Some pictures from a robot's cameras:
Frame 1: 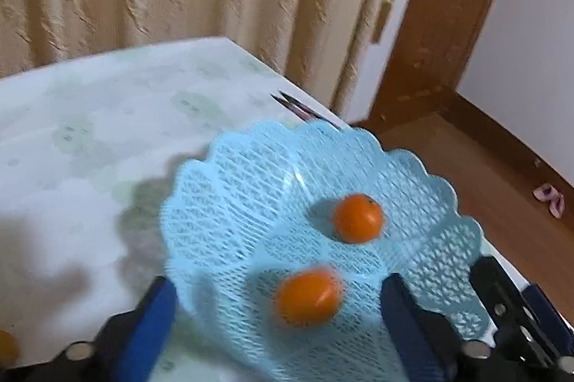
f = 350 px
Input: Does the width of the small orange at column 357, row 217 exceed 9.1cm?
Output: no
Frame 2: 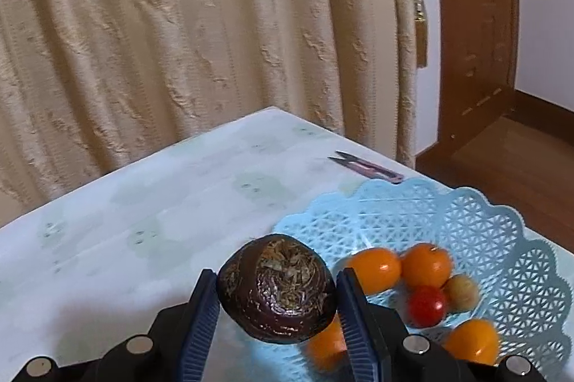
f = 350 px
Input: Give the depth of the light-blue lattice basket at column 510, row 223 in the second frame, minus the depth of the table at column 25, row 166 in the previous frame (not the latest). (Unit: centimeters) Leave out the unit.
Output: -4.1
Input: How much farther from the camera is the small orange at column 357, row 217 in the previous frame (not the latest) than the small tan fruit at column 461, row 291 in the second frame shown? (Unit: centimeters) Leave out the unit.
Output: 3.7
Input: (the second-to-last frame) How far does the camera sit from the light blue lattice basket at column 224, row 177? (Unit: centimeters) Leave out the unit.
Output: 24.3
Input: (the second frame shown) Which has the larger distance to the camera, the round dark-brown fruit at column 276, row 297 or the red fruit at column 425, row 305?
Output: red fruit
